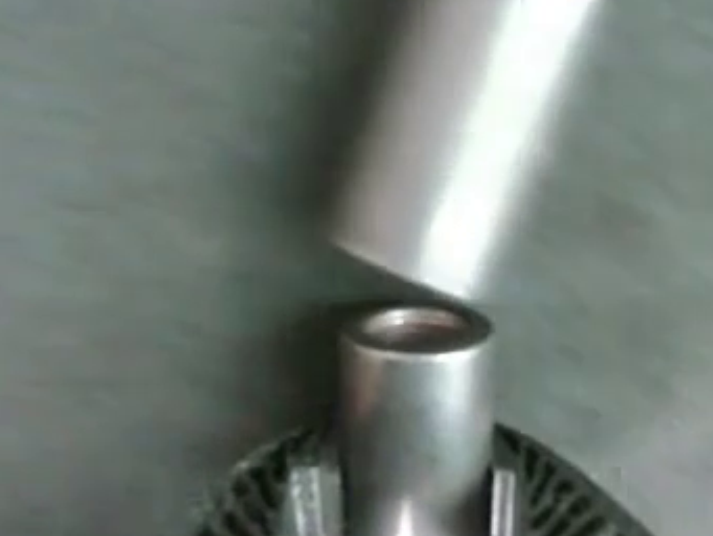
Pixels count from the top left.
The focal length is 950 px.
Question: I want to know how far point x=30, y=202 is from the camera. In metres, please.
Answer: 0.123 metres

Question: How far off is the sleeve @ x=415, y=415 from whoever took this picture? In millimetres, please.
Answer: 112 millimetres

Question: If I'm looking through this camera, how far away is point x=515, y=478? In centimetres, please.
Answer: 11.7 centimetres

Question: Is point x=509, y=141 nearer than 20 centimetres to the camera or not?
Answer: Yes

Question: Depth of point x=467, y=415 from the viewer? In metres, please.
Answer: 0.114 metres

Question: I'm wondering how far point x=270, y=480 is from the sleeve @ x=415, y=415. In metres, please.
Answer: 0.019 metres

